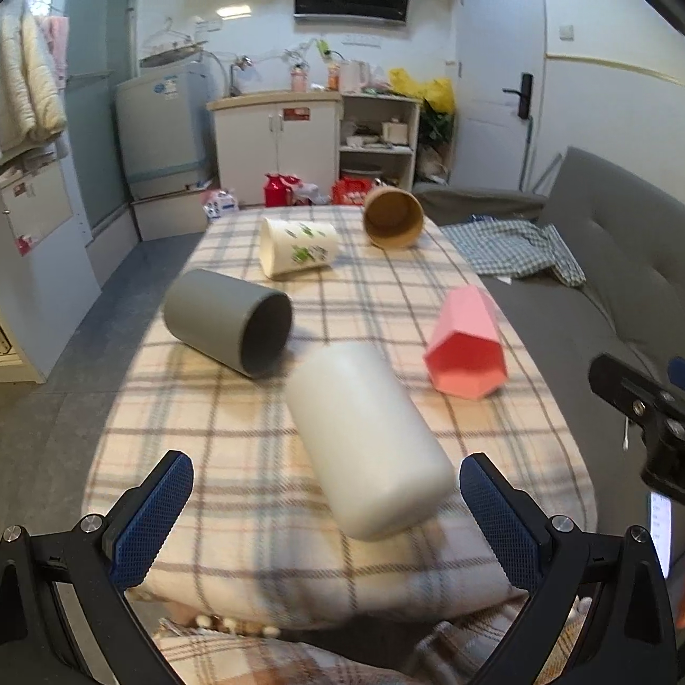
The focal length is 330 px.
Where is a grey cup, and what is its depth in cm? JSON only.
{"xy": [233, 321], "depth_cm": 22.6}
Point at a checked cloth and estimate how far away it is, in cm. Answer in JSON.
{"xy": [256, 547], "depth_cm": 16.8}
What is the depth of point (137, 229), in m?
1.717
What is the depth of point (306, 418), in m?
0.181
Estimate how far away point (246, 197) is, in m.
1.763
